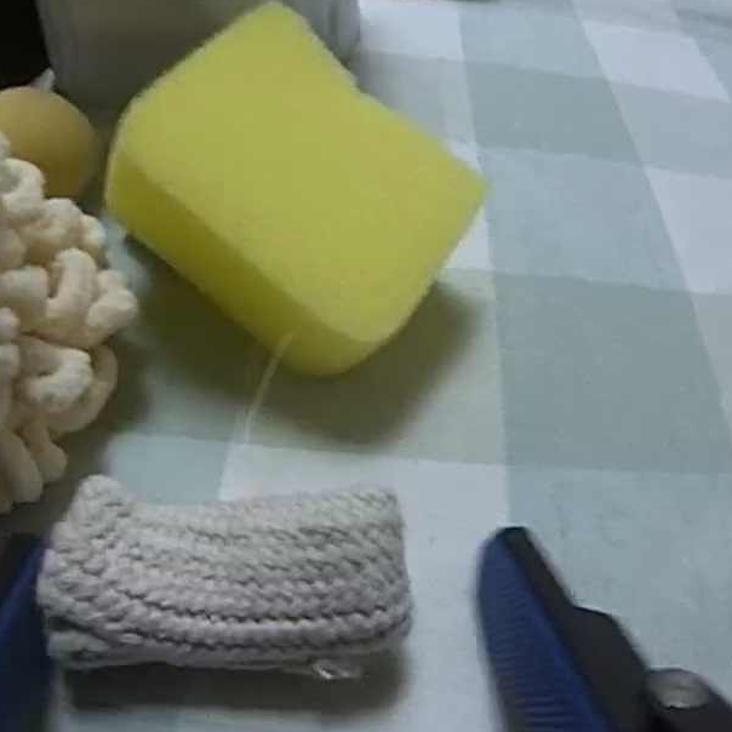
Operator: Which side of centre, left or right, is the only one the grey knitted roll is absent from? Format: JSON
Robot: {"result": "right"}
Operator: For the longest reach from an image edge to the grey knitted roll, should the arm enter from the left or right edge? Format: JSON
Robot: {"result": "right"}
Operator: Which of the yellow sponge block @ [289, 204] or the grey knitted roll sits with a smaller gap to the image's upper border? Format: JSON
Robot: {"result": "the yellow sponge block"}
